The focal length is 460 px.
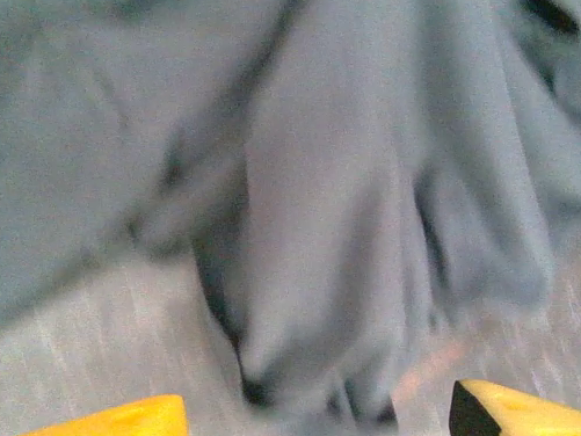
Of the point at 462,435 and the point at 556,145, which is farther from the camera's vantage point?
the point at 556,145

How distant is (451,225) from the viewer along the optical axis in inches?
8.51

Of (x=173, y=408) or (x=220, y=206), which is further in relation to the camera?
(x=220, y=206)

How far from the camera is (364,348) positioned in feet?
0.64

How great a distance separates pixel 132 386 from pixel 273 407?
7.3 cm

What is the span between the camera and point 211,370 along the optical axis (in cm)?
23.4

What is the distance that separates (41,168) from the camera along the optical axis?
0.23 metres

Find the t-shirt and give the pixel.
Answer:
(339, 248)

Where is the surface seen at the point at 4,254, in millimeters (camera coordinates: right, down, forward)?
(-139, 18, 226)

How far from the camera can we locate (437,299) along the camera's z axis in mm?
238

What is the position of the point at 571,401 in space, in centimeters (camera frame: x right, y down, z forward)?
(17.1, 11.2, 26.4)

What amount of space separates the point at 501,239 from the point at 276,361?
0.12 metres

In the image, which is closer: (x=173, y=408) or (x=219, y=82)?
(x=173, y=408)

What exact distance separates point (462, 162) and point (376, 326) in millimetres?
84

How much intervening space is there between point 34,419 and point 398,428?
18.5 cm

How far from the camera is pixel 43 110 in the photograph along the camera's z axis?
0.775ft

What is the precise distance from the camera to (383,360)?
0.651 ft

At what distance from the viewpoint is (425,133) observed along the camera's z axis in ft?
0.69
